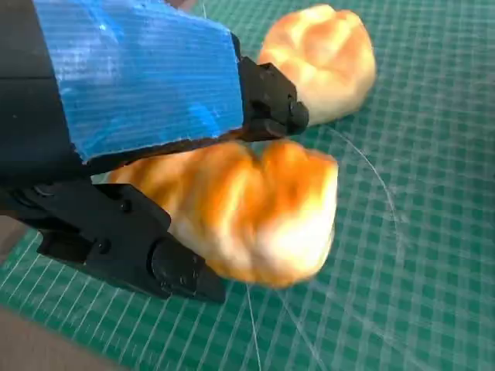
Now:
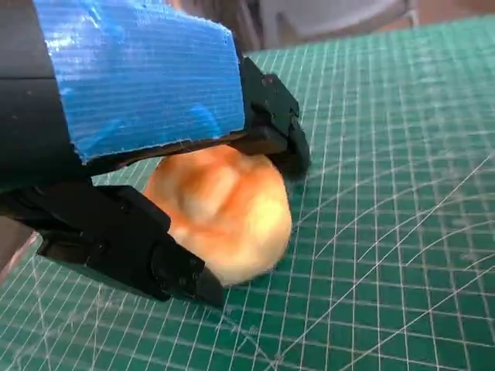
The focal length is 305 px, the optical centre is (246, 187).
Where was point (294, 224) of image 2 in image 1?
[377, 77]
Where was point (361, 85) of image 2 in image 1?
out of view
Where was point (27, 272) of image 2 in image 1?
hidden
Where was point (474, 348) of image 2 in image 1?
out of view
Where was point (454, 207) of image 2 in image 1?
out of view
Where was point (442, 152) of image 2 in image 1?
out of view
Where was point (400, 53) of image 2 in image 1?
out of view
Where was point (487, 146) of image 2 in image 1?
out of view
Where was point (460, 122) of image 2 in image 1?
out of view
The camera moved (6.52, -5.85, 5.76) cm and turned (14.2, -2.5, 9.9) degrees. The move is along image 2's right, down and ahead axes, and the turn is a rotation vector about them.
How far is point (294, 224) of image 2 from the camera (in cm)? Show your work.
Same point in image 1: (377, 77)
Lens distortion: small
Corrected for the turn = (377, 77) rotated by (-14.2, 2.5, -9.9) degrees = (370, 135)
Shift in y = 135 - 224 = -89 px
Pixels from centre = 135 - 187 = -52 px
Depth = (focal length * move down - pixels from centre * move ahead) / shift = (305 * (-5.85) - (-52) * 5.76) / (-89) = (-1784.25 - (-299.52)) / (-89) = -1484.73 / (-89) = 16.7 cm
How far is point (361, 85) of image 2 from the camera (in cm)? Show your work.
Same point in image 1: out of view, so can't triangulate
Depth: about 22.6 cm
